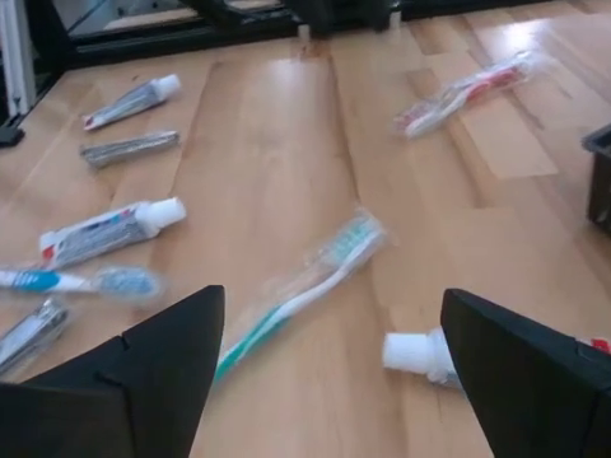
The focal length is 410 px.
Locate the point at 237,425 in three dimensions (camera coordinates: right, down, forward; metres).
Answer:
(-0.030, 0.087, 0.183)

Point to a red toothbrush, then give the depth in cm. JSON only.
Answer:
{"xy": [465, 92], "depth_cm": 34.0}

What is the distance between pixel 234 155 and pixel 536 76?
0.27 m

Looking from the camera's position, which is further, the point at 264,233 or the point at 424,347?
the point at 264,233

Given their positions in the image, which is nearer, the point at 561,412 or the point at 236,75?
the point at 561,412

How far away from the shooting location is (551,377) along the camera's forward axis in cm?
6.6

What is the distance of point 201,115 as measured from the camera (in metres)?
0.39

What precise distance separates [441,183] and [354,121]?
0.10 metres

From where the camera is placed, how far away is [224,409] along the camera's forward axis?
189 mm

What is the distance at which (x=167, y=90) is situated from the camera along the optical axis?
1.354 feet

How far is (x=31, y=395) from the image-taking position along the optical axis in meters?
0.04

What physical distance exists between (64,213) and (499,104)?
355 millimetres

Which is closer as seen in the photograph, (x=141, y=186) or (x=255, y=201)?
(x=255, y=201)

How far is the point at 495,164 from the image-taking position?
28.9 centimetres

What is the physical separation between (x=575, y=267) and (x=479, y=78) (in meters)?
0.20

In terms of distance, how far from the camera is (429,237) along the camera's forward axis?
0.25 meters

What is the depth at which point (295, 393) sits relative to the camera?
0.623 feet

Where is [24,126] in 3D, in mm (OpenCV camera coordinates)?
(-290, -106, 422)
